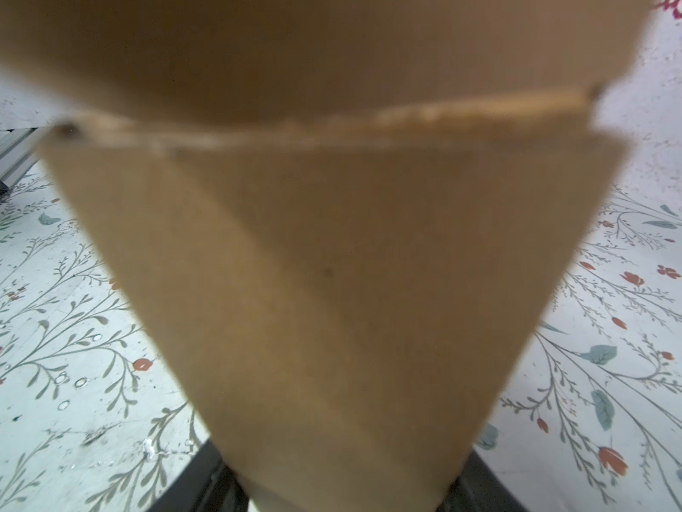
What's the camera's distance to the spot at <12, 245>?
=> approximately 9.8 inches
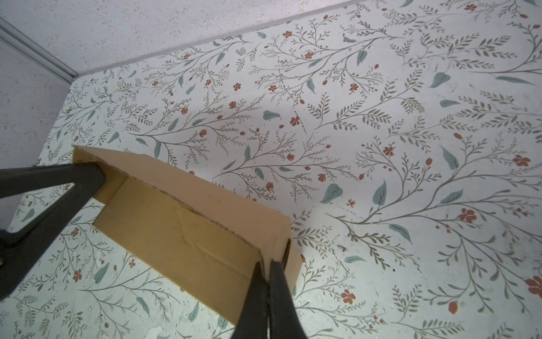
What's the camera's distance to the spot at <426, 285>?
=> approximately 8.3 inches
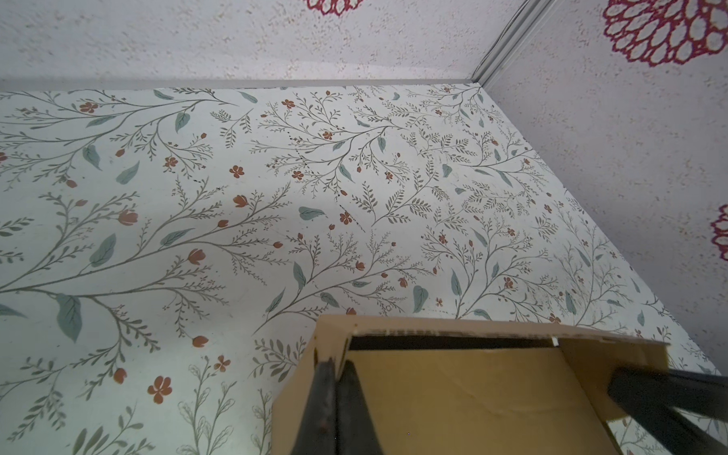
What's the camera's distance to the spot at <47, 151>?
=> approximately 9.1 inches
